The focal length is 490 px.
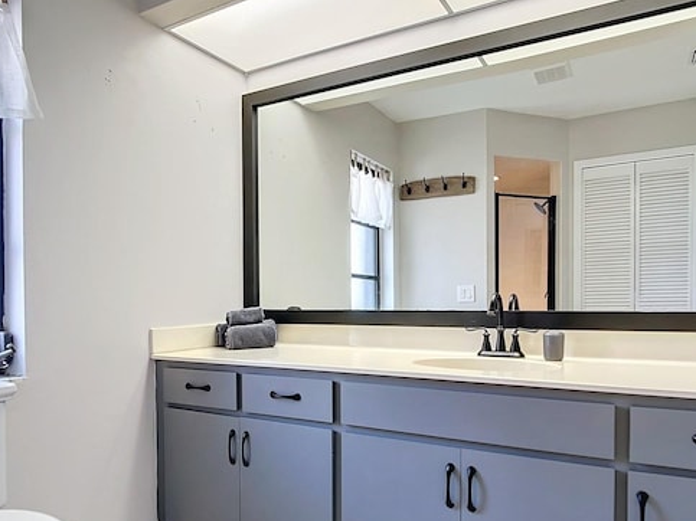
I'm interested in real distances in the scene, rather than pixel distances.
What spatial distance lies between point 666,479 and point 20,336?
1.97m

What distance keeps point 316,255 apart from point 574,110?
4.40 feet

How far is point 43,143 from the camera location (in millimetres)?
1756

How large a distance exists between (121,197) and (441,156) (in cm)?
135

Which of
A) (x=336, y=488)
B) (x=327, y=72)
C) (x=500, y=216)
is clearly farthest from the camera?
(x=327, y=72)

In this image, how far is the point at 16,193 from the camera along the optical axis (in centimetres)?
169

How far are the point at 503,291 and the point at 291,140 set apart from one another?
1362 mm

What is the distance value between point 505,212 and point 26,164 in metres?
1.76

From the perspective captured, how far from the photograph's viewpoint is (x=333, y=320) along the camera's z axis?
2.36 meters

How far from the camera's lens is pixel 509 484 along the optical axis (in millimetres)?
1348

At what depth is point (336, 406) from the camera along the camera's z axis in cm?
166

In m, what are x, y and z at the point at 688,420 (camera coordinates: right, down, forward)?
(0.84, 0.39, 1.15)

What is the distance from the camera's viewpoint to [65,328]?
178cm

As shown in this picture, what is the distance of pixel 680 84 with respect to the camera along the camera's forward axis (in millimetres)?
1722

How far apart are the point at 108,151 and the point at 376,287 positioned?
4.10 ft

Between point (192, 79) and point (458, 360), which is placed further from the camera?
point (192, 79)

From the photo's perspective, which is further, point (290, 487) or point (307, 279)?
point (307, 279)

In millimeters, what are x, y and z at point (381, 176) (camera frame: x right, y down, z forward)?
(163, -400, 2366)

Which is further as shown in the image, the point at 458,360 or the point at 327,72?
the point at 327,72

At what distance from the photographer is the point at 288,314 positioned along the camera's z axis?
98.3 inches

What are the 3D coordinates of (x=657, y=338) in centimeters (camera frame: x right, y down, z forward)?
(110, 28, 168)

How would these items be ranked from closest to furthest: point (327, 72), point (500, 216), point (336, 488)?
point (336, 488), point (500, 216), point (327, 72)

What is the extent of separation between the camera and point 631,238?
69.2 inches
